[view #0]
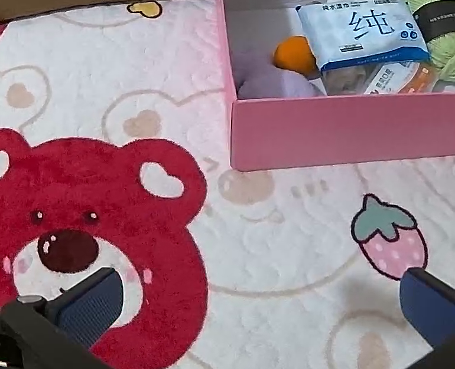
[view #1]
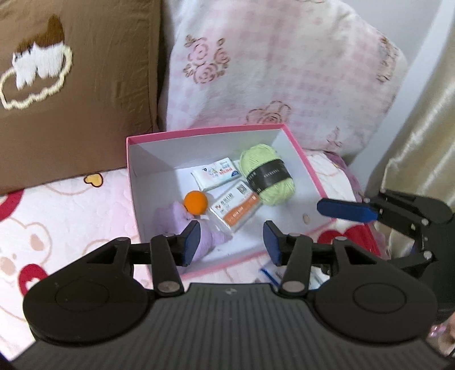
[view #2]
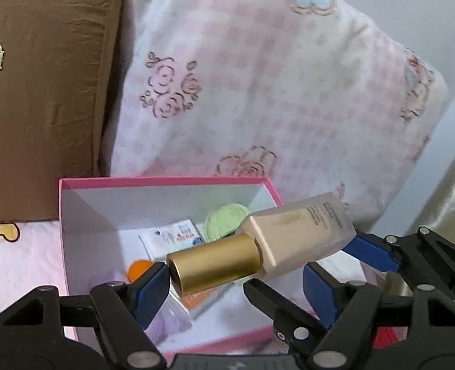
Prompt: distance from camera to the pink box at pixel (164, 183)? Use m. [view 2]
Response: Roughly 0.382 m.

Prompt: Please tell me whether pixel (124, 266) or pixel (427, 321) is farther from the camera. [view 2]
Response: Pixel (124, 266).

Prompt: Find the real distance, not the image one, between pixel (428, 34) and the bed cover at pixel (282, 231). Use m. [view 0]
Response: Roughly 0.248 m.

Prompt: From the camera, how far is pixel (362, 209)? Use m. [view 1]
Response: Roughly 0.159 m.

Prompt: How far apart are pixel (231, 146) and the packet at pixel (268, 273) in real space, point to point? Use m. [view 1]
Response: Roughly 0.236 m.

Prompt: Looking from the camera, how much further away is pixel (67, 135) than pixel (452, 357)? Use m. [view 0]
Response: Roughly 0.328 m.

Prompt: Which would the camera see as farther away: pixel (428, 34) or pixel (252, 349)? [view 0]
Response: Pixel (428, 34).

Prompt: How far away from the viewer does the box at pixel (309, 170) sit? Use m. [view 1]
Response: Roughly 0.354 m.

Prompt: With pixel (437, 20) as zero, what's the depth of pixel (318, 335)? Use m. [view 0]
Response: Roughly -0.059 m.

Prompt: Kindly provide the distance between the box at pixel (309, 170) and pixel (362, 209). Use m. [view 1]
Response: Roughly 0.199 m.

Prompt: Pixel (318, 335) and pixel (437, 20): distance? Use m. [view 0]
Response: Roughly 0.324 m.

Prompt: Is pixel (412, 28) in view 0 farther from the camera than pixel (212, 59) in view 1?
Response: Yes.

